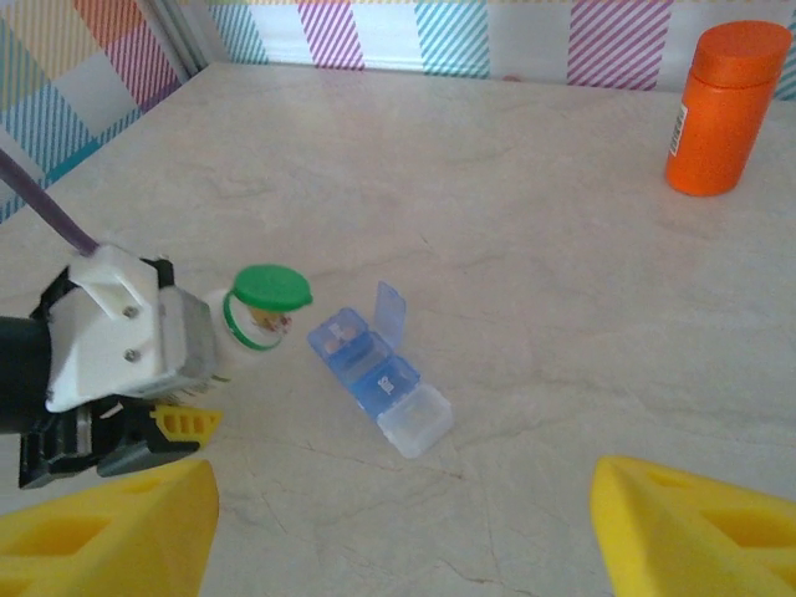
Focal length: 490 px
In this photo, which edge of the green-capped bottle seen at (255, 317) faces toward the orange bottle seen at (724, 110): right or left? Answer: Right
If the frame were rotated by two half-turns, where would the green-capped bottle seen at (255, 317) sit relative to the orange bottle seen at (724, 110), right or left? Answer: Left
